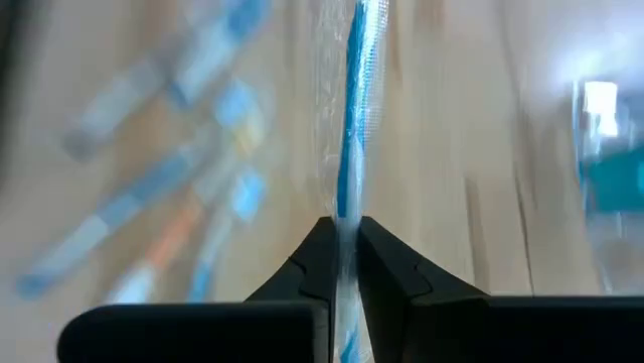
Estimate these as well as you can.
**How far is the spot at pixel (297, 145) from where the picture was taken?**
23.3 centimeters

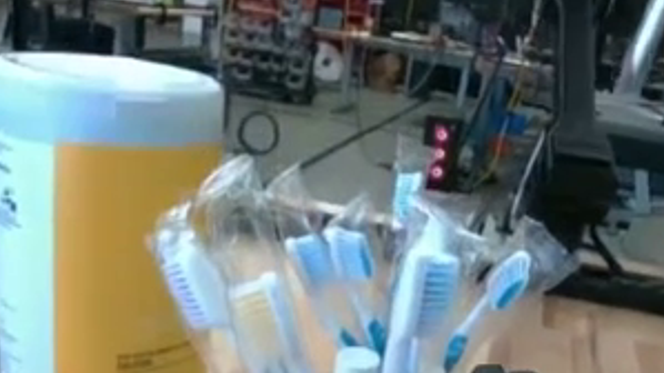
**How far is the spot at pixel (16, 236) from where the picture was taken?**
33.0 centimeters

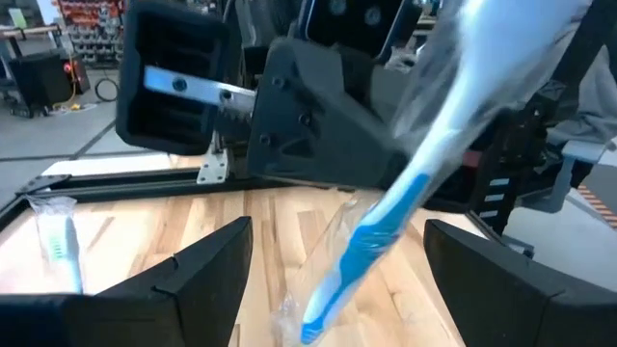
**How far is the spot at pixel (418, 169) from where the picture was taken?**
6.8 centimeters

